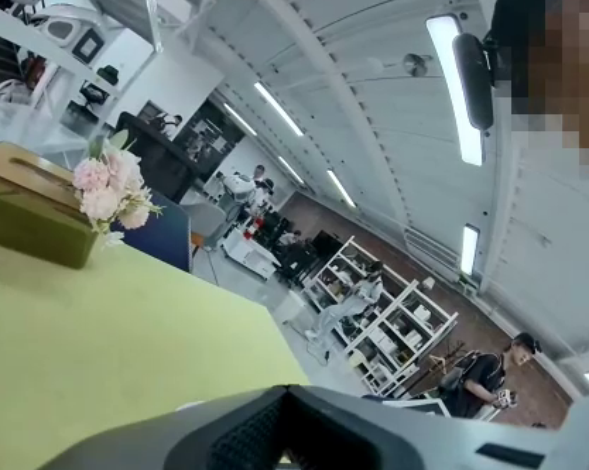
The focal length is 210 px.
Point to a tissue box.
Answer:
[27, 206]

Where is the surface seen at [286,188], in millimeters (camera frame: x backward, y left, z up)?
(-5025, 190, 1084)

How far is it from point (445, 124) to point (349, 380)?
12.125 feet

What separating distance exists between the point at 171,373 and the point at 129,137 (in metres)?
1.041

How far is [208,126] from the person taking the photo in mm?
4782

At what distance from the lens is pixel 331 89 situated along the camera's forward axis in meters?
2.676

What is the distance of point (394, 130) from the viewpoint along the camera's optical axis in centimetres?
272.2

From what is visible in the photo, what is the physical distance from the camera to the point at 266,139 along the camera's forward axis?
16.843 ft

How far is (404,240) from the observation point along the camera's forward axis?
458.0 cm

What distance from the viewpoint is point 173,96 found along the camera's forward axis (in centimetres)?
420.1

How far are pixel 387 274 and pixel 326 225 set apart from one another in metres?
1.761

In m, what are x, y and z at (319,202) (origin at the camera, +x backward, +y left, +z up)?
(-5.205, -0.606, 0.783)

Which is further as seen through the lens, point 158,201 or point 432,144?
point 432,144

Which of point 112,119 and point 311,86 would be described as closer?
point 311,86

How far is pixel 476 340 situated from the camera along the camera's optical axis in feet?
9.614

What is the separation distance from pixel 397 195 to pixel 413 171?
84.8cm

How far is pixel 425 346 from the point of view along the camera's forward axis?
3128mm

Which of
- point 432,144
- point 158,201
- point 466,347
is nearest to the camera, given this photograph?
point 158,201
